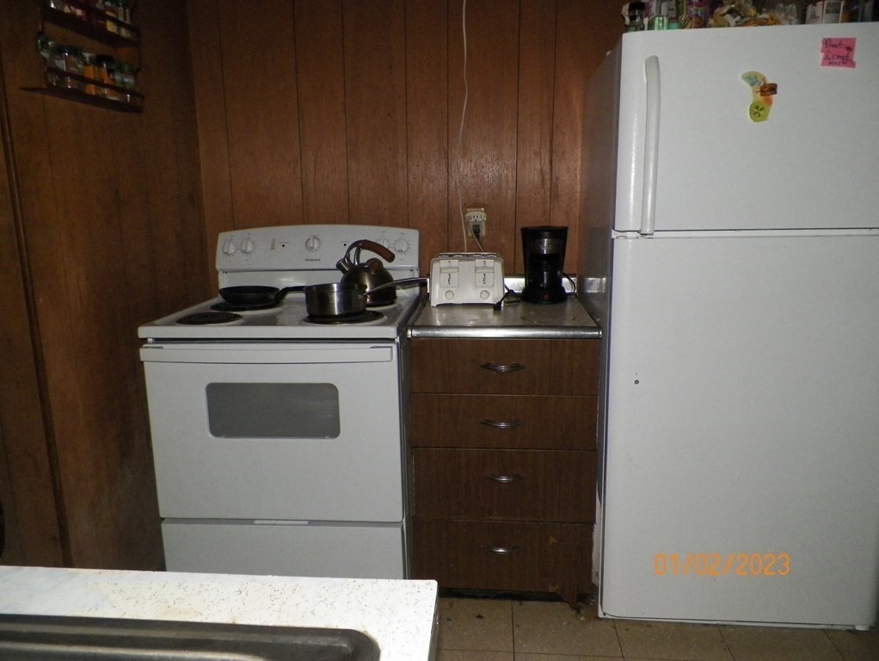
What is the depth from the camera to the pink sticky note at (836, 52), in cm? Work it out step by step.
Edges: (820, 52), (855, 52)
True size across the view ~ 8.6 cm
Size in pixels = 855 - 820 = 35 px
Focal length ~ 630 px
Distance = focal length * true size / size in pixels = 630 * 8.6 / 35 = 154.8 cm
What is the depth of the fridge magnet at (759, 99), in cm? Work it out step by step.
Edges: (754, 70), (764, 122)
True size across the view ~ 13.0 cm
Size in pixels = sqrt((764 - 754)**2 + (122 - 70)**2) = 53 px
Distance = focal length * true size / size in pixels = 630 * 13.0 / 53 = 154.5 cm
